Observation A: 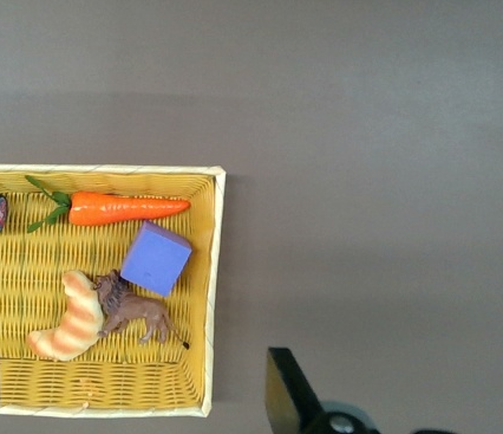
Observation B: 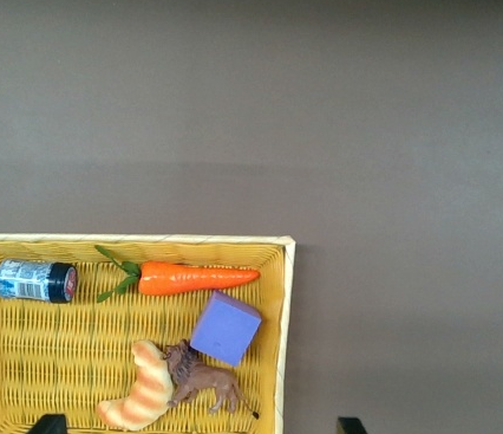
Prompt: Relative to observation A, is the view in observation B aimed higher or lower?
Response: higher

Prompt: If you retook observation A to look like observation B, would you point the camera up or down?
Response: up

